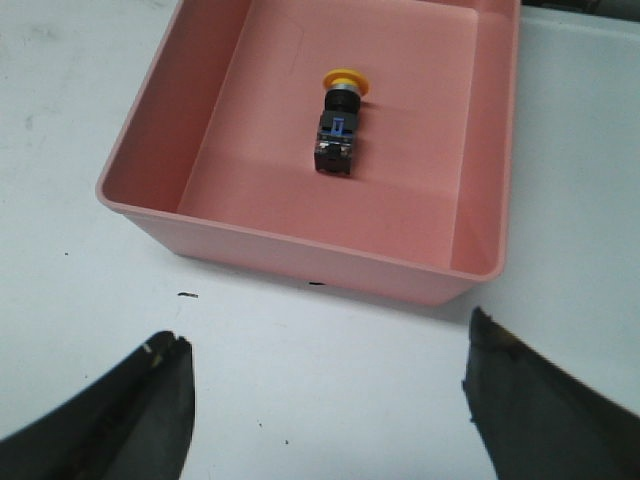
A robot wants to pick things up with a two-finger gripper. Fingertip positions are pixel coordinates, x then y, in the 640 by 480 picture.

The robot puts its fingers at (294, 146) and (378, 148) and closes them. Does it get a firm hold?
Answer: Yes

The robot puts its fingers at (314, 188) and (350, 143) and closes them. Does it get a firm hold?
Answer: No

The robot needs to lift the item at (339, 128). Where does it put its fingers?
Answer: [[304, 148], [366, 156]]

